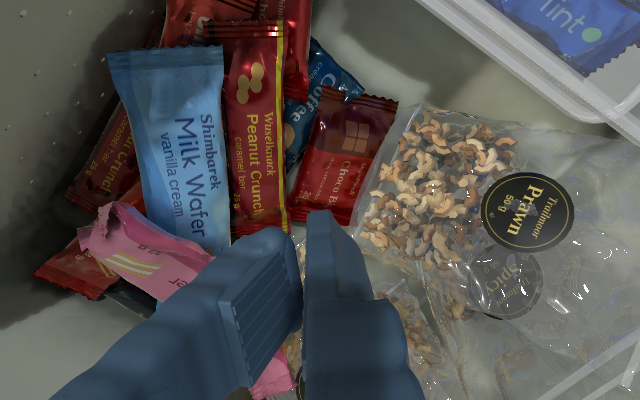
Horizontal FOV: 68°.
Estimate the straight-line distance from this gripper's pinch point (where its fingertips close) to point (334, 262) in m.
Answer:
0.051

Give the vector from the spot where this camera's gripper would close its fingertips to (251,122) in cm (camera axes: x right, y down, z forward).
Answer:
(-3.3, -6.2, 5.7)

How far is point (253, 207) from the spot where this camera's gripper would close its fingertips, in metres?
0.097

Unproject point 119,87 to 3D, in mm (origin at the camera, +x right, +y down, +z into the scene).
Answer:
(-91, -51, 215)

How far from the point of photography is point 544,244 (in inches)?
8.66

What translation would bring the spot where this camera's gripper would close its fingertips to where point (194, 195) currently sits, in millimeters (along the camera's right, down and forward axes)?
(-62, -24, 55)

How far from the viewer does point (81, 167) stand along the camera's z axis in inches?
11.96

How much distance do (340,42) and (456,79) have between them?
2.86 inches

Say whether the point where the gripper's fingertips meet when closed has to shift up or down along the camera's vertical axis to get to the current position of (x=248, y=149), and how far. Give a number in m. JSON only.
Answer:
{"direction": "up", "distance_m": 0.049}

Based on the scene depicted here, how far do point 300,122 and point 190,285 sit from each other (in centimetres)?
15.0

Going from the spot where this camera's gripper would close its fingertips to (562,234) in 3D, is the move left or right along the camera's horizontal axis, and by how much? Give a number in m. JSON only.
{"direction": "right", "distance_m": 0.115}

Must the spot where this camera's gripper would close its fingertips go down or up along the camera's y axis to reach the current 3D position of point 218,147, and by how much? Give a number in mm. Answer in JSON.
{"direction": "up", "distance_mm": 48}

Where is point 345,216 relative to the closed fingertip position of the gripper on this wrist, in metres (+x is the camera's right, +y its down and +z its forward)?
(0.020, -0.011, 0.119)

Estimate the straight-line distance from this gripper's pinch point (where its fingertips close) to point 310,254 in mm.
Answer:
44

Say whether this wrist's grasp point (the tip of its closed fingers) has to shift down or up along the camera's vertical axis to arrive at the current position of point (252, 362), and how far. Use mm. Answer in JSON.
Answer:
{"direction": "down", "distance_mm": 28}

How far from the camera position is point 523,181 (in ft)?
0.759

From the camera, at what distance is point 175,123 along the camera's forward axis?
226 millimetres

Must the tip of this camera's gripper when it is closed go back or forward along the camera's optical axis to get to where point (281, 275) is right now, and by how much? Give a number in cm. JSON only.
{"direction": "back", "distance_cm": 3.1}

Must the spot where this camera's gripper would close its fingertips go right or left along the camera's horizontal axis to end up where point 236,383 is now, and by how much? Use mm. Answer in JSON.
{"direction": "left", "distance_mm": 22}

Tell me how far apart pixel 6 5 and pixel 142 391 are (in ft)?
0.384
